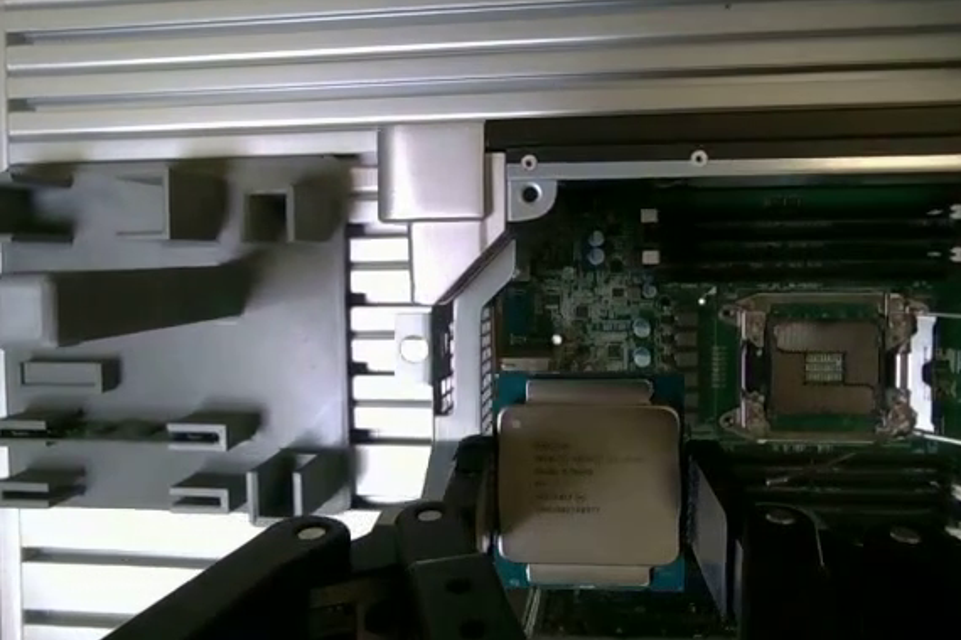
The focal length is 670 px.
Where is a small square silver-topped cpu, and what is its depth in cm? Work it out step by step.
Location: (590, 484)
Edge pixels: (589, 405), (589, 563)
Size in the image = 563 − 405 = 158 px
Actual size ≈ 3.4 cm
Depth = focal length × actual size ÷ size in the image = 670 × 3.4 ÷ 158 = 14.4 cm
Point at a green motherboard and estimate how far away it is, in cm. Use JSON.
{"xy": [643, 278], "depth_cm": 34.4}
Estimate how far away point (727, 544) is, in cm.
11.5
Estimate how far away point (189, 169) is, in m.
0.36
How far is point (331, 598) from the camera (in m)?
0.10
